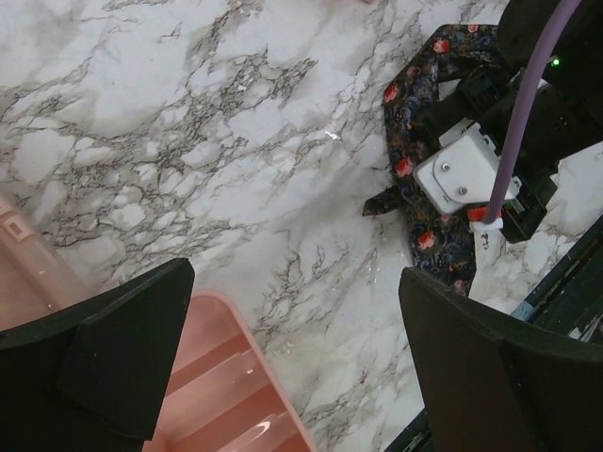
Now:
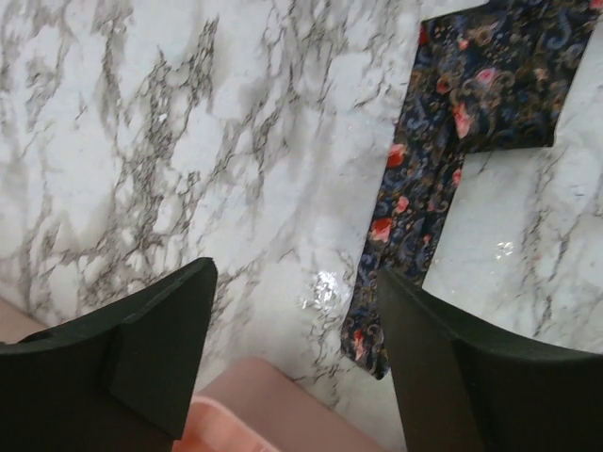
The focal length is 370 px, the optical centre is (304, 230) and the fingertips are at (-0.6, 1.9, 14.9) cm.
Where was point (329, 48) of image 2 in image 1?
[372, 127]
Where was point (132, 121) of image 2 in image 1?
[215, 72]
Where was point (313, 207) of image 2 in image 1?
[316, 210]
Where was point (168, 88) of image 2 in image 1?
[257, 74]
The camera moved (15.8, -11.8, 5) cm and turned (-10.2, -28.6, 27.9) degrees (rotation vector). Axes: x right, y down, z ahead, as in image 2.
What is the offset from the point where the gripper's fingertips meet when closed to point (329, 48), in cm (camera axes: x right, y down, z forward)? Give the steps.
In image 1: (372, 127)
Lens distortion: small
Corrected for the turn = (372, 127) rotated by (10.2, 28.6, -27.9) degrees = (509, -60)
Disparity in x = 509 - 329 = 180 px
Pixels from centre = 509 - 304 = 205 px
Depth = (focal length * move right - pixels from centre * move ahead) / disparity = (370 * 15.8 - 205 * 5) / 180 = (5846 - 1025) / 180 = 4821 / 180 = 26.8 cm
Right of the camera = (x - centre x) * depth / focal length = (329 - 304) * 26.8 / 370 = 1.8 cm
Down from the camera = (y - centre y) * depth / focal length = (48 - 230) * 26.8 / 370 = -13.2 cm
Offset = (right, down, depth) - fingertips = (1.8, -13.2, 26.8) - (-0.6, 1.9, 14.9) = (2.4, -15.1, 11.9) cm
Between the fingers? no
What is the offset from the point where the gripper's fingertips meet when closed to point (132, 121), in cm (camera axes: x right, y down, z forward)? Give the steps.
In image 1: (215, 72)
Lens distortion: small
Corrected for the turn = (215, 72) rotated by (10.2, 28.6, -27.9) degrees = (313, 18)
Disparity in x = 313 - 132 = 181 px
Pixels from centre = 313 - 304 = 9 px
Depth = (focal length * move right - pixels from centre * move ahead) / disparity = (370 * 15.8 - 9 * 5) / 181 = (5846 - 45) / 181 = 5801 / 181 = 32.0 cm
Right of the camera: about -15.0 cm
Down from the camera: about -9.6 cm
Offset = (right, down, depth) - fingertips = (-15.0, -9.6, 32.0) - (-0.6, 1.9, 14.9) = (-14.4, -11.5, 17.1) cm
Between the fingers? no
